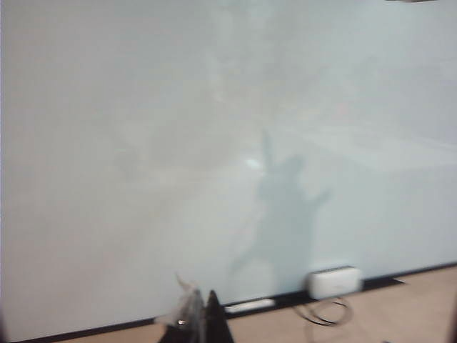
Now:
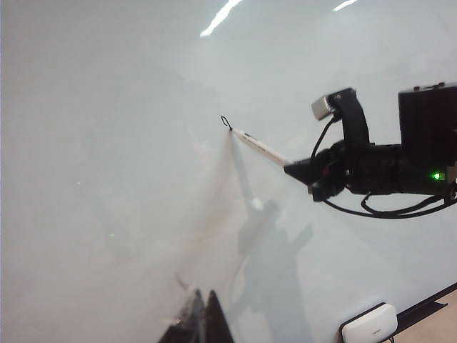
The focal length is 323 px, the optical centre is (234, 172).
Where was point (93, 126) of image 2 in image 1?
[152, 44]
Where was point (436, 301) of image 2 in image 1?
[394, 278]
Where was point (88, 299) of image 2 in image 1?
[113, 191]
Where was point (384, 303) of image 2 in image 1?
[351, 266]
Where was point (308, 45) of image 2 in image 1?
[357, 21]
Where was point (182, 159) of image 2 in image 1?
[218, 95]
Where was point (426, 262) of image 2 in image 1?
[398, 244]
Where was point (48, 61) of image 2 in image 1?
out of view
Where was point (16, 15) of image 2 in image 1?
out of view
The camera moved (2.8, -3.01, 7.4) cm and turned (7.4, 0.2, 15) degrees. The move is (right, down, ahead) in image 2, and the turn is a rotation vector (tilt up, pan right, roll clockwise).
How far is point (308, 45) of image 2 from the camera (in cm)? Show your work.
In image 1: (357, 21)
Lens distortion: small
With the camera's turn undone = (357, 21) rotated by (-7.4, -0.2, -15) degrees = (313, 44)
Parallax in x = 313 - 308 = 5 px, too small to triangulate
Estimated depth: about 56.1 cm
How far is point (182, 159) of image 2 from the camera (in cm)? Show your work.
In image 1: (218, 95)
Lens distortion: small
With the camera's turn undone = (218, 95) rotated by (-7.4, -0.2, -15) degrees = (204, 144)
Parallax in x = 204 - 182 = 22 px
Pixels from centre = 204 - 234 = -30 px
Depth = (focal length * move right - pixels from centre * move ahead) / parallax = (323 * 2.8 - (-30) * 7.4) / 22 = (904.4 - (-222)) / 22 = 1126.4 / 22 = 51.2 cm
